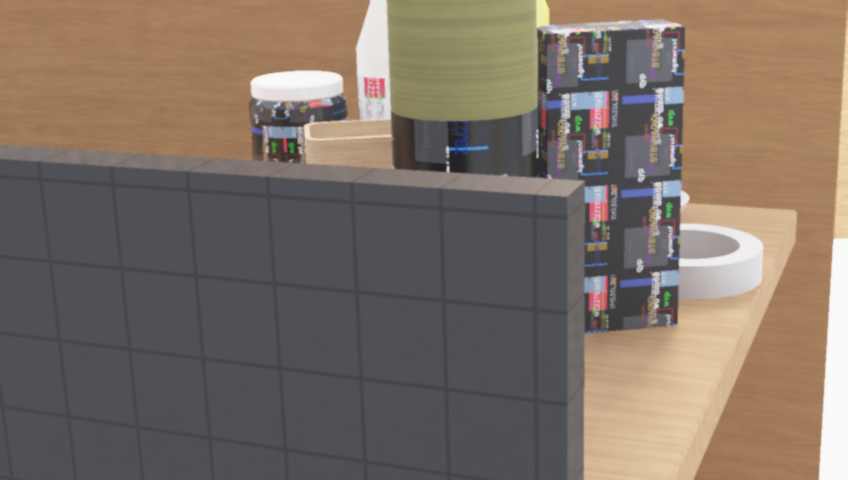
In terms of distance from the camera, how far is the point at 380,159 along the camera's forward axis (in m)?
1.035

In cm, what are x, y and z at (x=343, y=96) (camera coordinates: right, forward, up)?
(-7.3, 118.6, 13.1)

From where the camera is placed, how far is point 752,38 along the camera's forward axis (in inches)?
53.80

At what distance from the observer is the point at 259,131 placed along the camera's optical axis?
3.833 feet

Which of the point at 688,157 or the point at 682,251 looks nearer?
the point at 682,251

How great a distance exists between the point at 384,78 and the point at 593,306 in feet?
1.245

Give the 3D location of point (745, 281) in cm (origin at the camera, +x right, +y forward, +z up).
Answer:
(22.4, 90.9, -2.9)

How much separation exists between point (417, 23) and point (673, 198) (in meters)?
0.211

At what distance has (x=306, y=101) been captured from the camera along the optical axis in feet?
3.783

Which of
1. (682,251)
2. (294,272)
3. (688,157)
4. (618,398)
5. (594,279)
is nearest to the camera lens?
(294,272)

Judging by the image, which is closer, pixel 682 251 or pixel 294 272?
pixel 294 272

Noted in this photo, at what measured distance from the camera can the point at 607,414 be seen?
72.1cm

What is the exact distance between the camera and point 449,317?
0.408 metres

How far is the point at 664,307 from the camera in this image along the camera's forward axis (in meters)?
0.846

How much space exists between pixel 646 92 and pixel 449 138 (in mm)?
142

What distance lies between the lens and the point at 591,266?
2.724ft

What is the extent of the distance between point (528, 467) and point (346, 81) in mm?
1179

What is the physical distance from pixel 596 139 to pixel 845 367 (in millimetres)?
2186

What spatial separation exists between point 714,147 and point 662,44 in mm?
638

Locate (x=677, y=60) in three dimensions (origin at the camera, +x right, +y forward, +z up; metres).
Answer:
(0.156, 0.802, 0.110)

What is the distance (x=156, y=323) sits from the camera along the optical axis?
0.451 meters

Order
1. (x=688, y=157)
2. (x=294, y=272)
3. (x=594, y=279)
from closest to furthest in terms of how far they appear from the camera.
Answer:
(x=294, y=272) < (x=594, y=279) < (x=688, y=157)

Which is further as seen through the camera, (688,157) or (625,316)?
(688,157)
